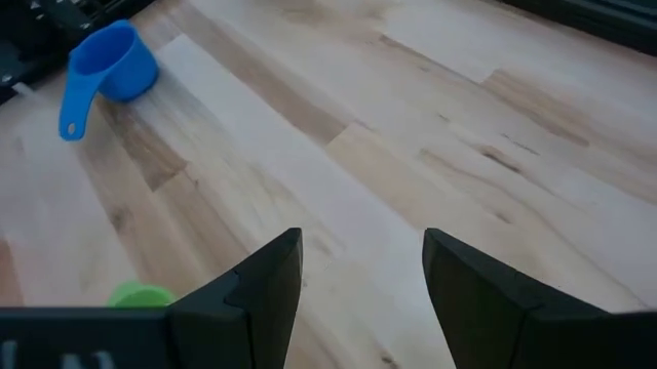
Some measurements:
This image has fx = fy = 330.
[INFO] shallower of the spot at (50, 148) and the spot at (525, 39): the spot at (525, 39)
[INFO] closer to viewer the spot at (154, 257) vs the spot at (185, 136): the spot at (154, 257)
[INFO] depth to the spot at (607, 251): 7.9 inches
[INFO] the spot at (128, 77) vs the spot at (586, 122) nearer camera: the spot at (586, 122)
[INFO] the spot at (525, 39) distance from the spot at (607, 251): 7.7 inches
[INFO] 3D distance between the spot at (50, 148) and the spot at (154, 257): 8.4 inches
